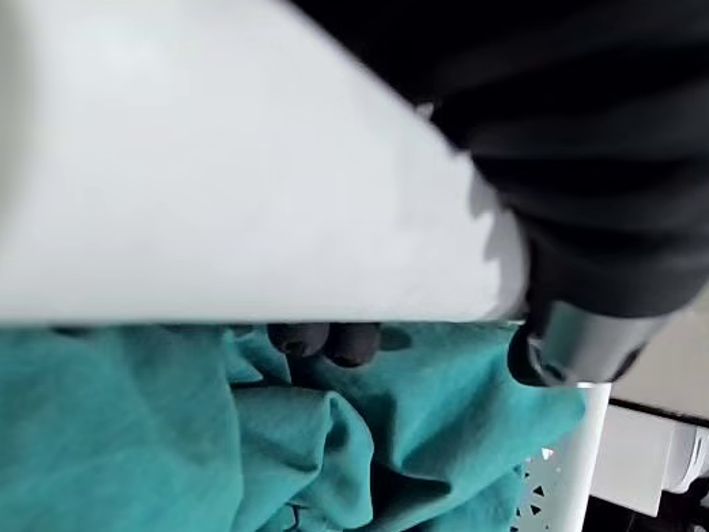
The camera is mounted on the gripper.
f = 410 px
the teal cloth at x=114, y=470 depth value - 8.8 centimeters.
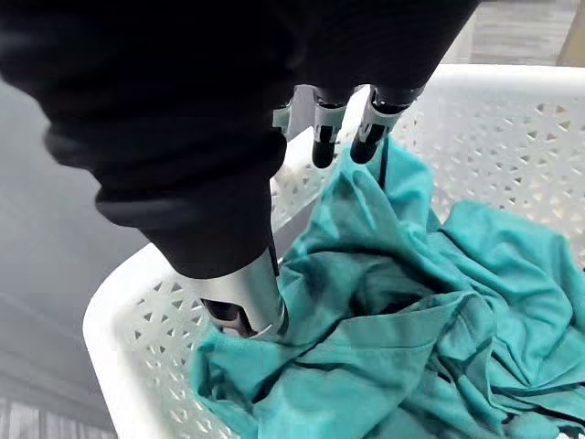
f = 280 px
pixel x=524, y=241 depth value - 17.9 centimeters.
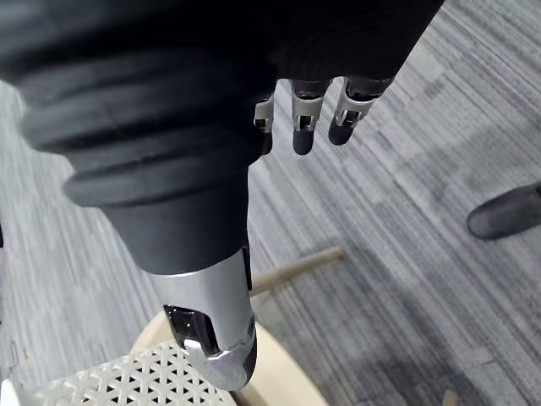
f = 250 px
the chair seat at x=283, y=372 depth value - 23.8 centimeters.
